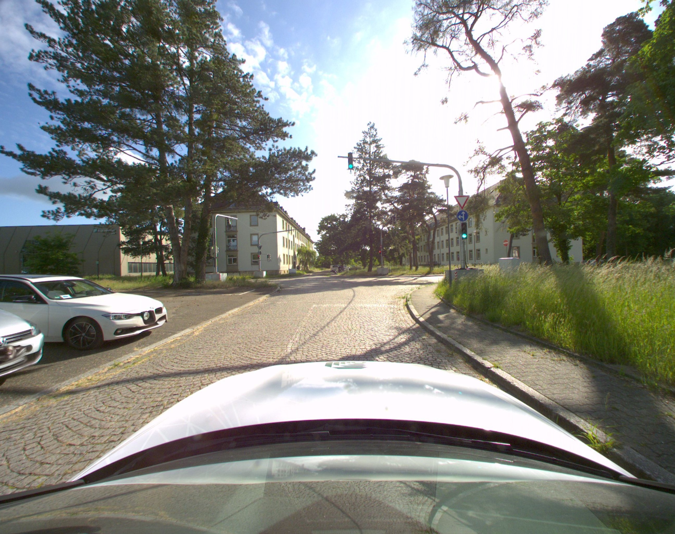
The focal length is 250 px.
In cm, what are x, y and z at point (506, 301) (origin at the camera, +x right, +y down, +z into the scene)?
(350, 74, 538)

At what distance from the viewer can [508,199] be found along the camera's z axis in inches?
576

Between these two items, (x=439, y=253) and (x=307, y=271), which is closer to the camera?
(x=307, y=271)

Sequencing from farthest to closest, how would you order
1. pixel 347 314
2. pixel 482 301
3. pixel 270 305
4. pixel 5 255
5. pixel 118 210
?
pixel 5 255 → pixel 118 210 → pixel 270 305 → pixel 347 314 → pixel 482 301

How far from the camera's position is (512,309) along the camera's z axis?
5842mm

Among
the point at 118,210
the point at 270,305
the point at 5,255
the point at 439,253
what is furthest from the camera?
the point at 439,253

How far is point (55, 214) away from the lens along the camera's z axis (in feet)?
45.8

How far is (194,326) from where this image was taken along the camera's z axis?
23.5 feet

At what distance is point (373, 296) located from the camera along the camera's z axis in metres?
12.3

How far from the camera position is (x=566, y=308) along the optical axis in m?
4.57

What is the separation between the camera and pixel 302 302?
1101cm

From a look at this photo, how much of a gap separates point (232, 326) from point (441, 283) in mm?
10501

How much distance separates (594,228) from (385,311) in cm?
2293

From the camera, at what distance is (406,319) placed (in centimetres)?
727

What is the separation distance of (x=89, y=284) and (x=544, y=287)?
10964 mm

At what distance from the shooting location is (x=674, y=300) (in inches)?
132

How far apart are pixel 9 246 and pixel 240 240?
4154cm

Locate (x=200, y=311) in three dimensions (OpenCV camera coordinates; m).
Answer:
(-5.10, 1.65, 9.11)

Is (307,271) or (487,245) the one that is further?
(307,271)

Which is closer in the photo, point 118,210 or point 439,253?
point 118,210

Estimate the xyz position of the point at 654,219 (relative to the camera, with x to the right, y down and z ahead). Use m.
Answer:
(82.98, -11.95, 67.09)

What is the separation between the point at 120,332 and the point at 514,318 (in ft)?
27.2

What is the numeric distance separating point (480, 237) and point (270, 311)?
5267 cm
